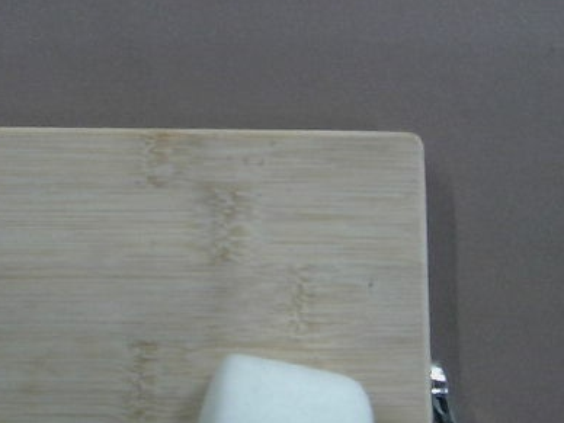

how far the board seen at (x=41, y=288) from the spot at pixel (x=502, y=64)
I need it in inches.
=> Approximately 5.5 inches.
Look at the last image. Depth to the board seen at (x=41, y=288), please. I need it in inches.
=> Approximately 6.4 inches.
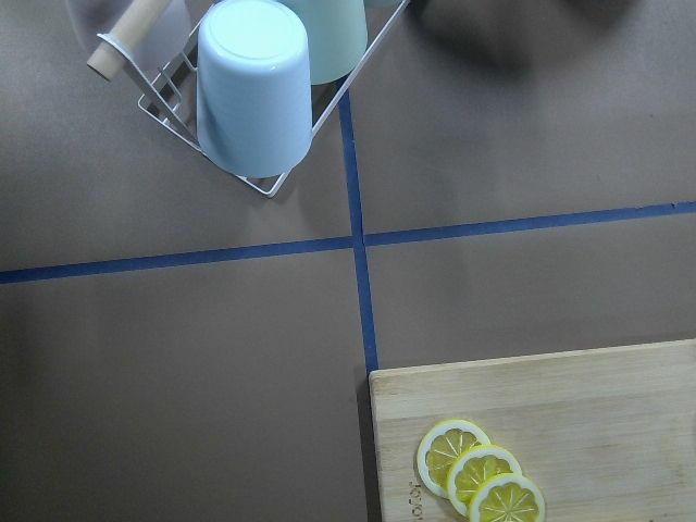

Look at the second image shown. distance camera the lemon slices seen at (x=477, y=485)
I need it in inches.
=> Approximately 14.7 inches.
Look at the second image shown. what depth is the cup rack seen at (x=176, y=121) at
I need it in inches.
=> Approximately 13.7 inches.
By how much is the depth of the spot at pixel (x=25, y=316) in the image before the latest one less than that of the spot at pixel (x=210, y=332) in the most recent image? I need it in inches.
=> 9.4 inches.
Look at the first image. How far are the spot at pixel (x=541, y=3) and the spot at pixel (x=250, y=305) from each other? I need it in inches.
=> Approximately 4.8 inches.
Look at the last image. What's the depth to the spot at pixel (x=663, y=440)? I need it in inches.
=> Approximately 15.3 inches.
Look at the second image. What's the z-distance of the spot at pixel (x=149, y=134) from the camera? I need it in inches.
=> Approximately 16.3 inches.
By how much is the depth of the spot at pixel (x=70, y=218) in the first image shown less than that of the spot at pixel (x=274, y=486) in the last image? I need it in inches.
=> 8.9 inches.
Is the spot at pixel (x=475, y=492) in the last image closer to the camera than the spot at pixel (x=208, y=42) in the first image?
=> Nope.
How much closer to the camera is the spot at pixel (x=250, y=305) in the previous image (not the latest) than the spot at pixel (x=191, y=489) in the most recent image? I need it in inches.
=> 8.7 inches.
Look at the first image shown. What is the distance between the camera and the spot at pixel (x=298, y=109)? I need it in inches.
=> Approximately 7.5 inches.
